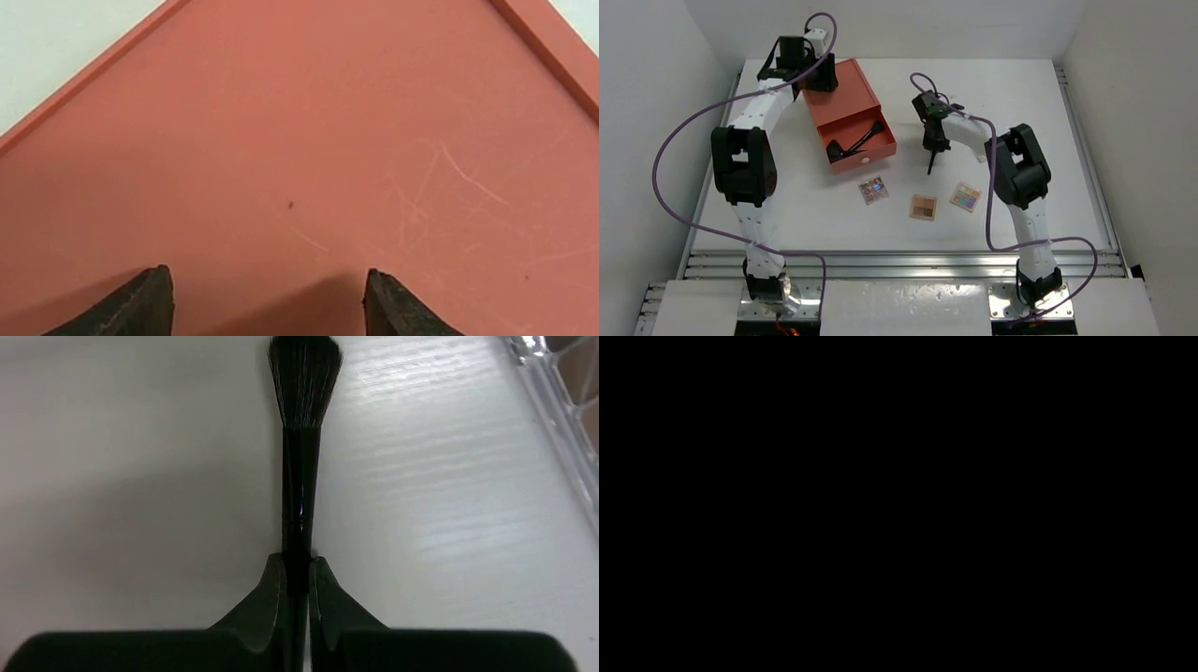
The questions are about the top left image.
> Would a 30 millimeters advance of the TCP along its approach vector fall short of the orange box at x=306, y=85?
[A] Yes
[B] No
[A] Yes
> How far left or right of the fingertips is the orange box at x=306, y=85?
right: 10 millimeters
